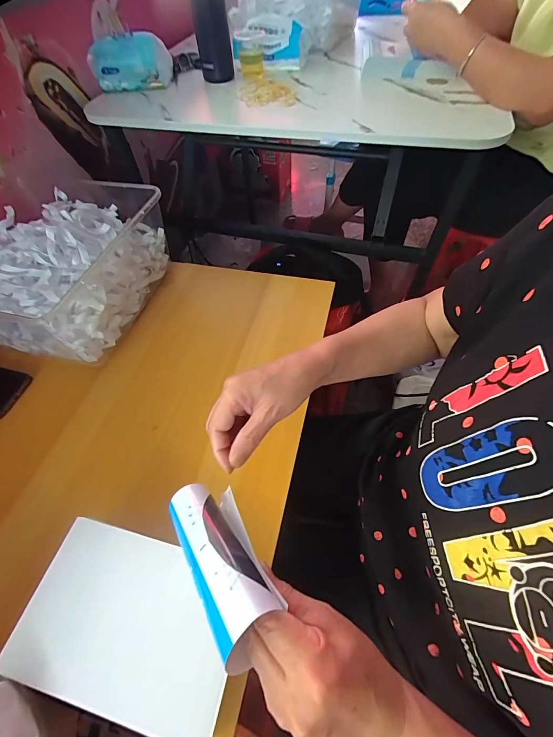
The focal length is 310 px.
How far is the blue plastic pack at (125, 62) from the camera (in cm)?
60.5
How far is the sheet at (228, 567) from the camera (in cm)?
22.4
